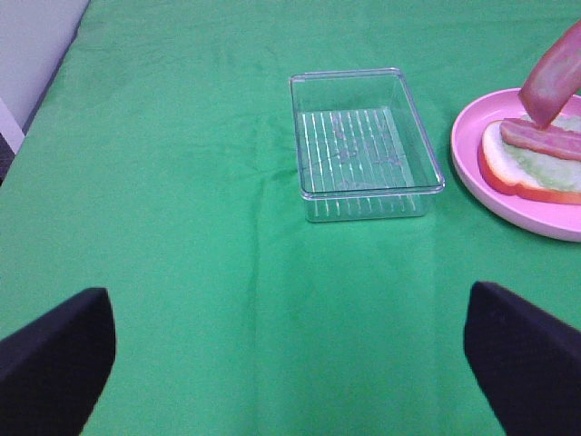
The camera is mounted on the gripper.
**Question:** Looking at the image, is the plate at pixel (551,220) situated on the gripper's left or right? Answer in a sentence.
**Answer:** To reach the plate, the hand has to go right.

**Question:** Estimate how much forward motion is left before the fingertips draw even with the plate. Roughly is fine. Answer in a sentence.
**Answer:** Along the gripper's pointing direction, the plate lies ahead of the fingertips by 297 millimetres.

